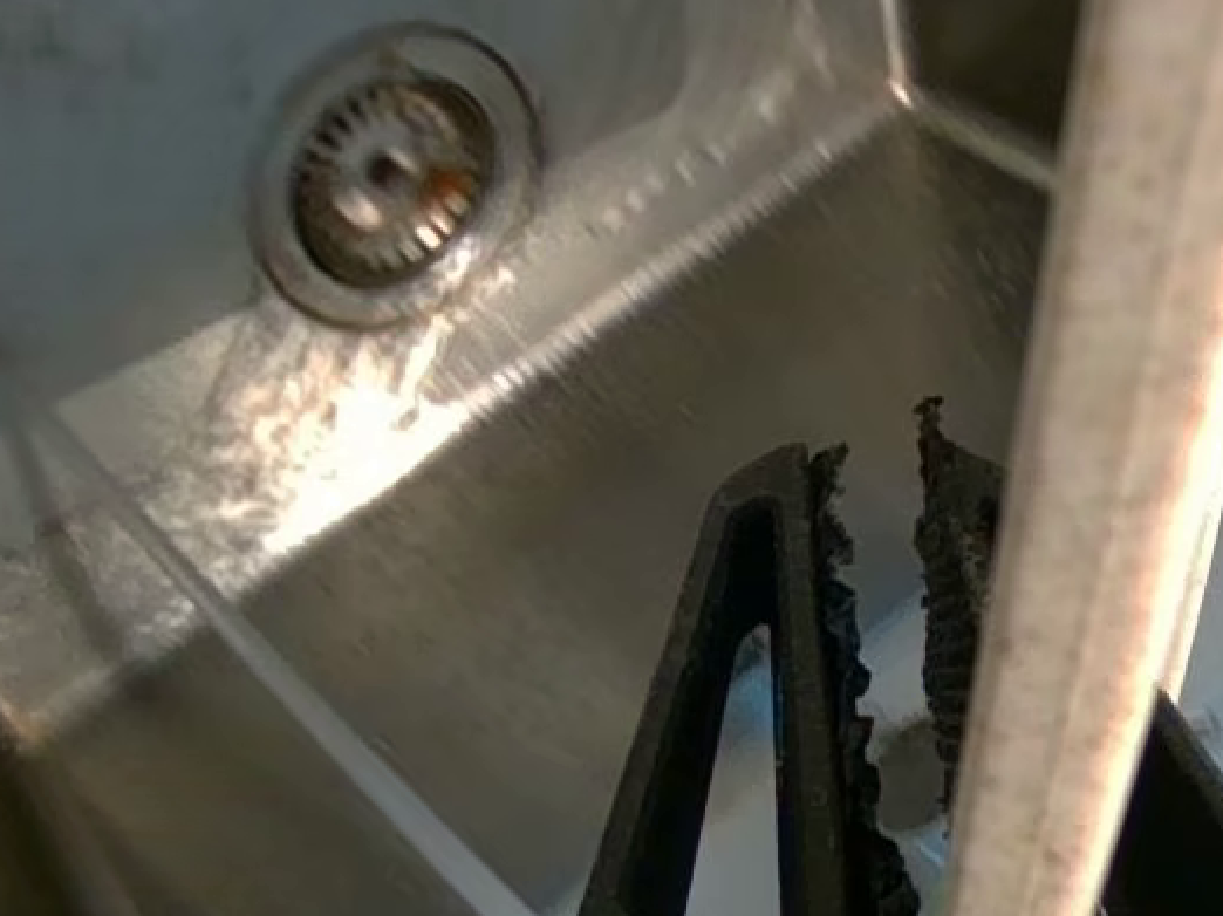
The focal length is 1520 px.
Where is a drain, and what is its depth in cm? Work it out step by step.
Pixel: (394, 172)
Edges: (276, 283), (502, 65)
Span in the image = sqrt((502 - 276)**2 + (283 - 65)**2) = 314 px
Real span ~ 11.5 cm
Depth = focal length * real span / span in the image = 1520 * 11.5 / 314 = 55.7 cm
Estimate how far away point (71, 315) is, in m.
0.500
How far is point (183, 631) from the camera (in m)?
0.593
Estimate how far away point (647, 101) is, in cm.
60.4
